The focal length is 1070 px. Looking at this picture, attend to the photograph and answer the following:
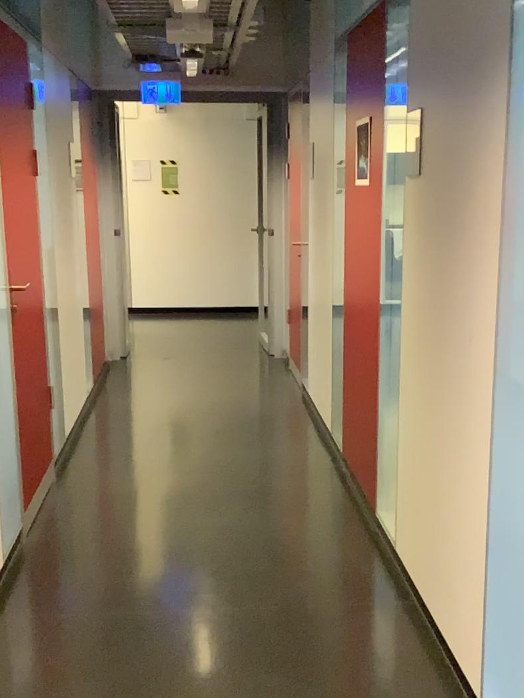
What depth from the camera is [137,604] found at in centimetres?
373

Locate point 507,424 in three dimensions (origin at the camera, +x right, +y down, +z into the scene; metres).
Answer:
(0.61, 0.19, 2.62)

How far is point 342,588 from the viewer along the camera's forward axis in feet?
12.6

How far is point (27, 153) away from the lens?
4495 millimetres

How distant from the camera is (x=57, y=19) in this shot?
4.65 metres

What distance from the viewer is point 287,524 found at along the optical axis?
15.3ft

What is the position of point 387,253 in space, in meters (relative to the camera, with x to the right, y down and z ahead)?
(0.52, -0.39, 4.46)

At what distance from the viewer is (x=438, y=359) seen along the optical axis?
10.9ft

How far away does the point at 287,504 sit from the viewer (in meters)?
4.94

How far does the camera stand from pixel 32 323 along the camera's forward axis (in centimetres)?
451

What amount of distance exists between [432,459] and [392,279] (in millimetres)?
1185

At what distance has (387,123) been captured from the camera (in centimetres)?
428

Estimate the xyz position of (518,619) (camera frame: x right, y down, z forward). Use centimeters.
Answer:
(61, 64, 248)
